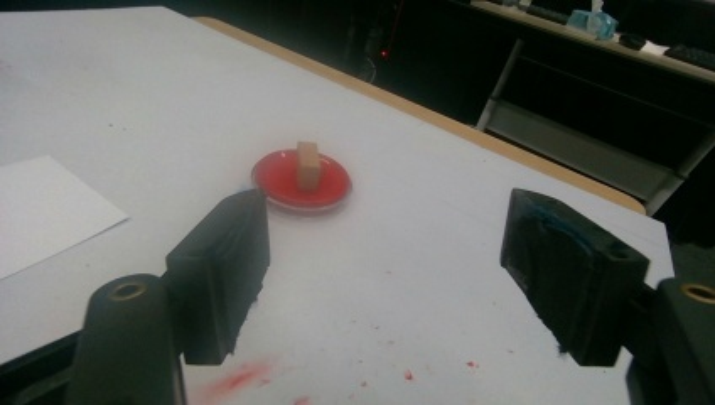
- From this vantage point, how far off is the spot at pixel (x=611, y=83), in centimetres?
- About 145.2 cm.
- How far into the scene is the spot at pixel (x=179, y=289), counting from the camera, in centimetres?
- Depth: 6.4 cm.
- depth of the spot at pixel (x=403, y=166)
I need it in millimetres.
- 372 mm from the camera.
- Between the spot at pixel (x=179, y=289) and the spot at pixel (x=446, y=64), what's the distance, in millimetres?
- ~1941 mm
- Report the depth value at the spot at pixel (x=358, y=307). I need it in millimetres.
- The camera is 222 mm from the spot at pixel (x=358, y=307).
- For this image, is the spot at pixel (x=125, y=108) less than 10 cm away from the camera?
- No.
